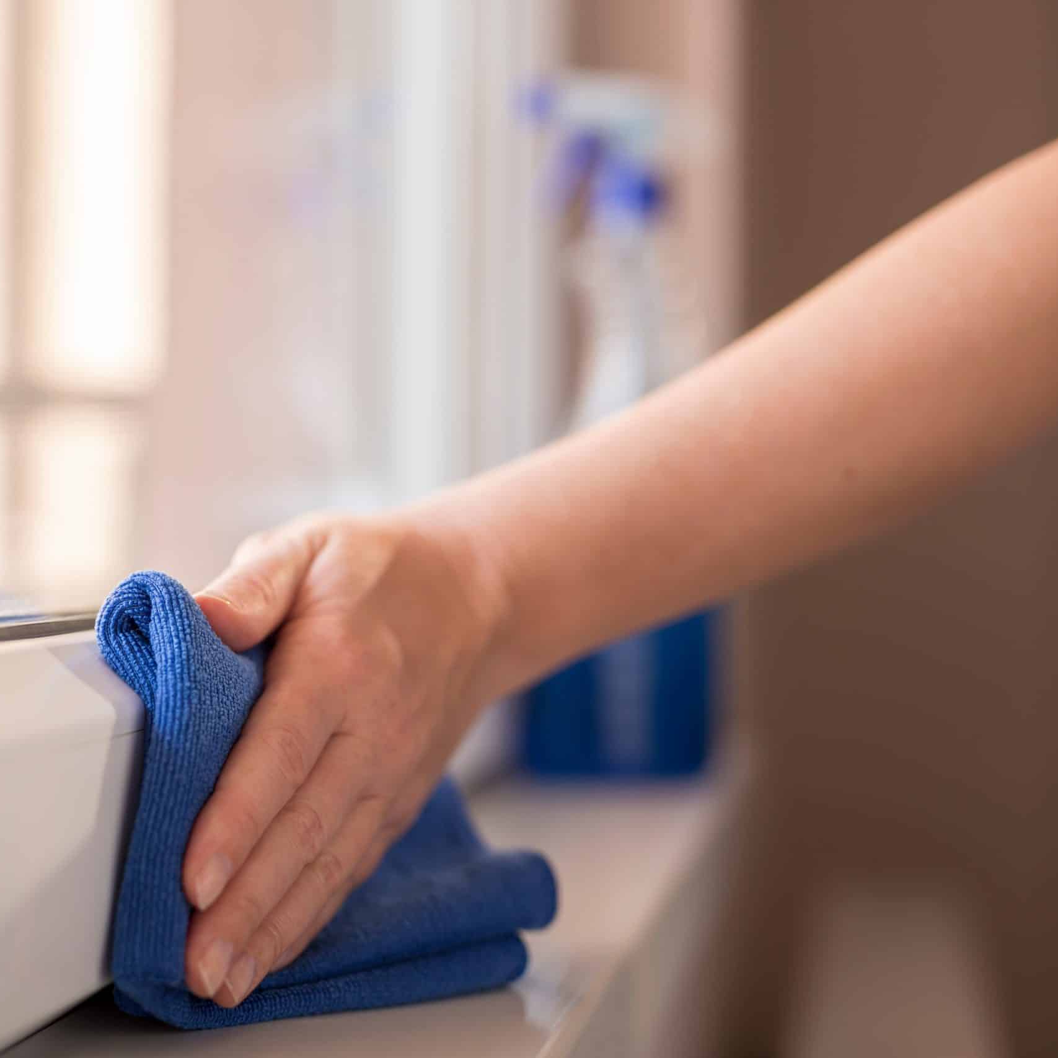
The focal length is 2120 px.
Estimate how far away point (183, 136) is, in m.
0.618
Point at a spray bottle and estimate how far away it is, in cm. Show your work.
Position in the image: (625, 362)
Edge pixels: (615, 81), (630, 776)
Apparent span = √((630 − 615)² + (776 − 81)²) = 695 px
True span ≈ 27.5 cm
Distance = focal length × true span ÷ apparent span = 2120 × 27.5 ÷ 695 = 83.9 cm
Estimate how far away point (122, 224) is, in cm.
59.5
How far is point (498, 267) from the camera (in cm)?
88.1
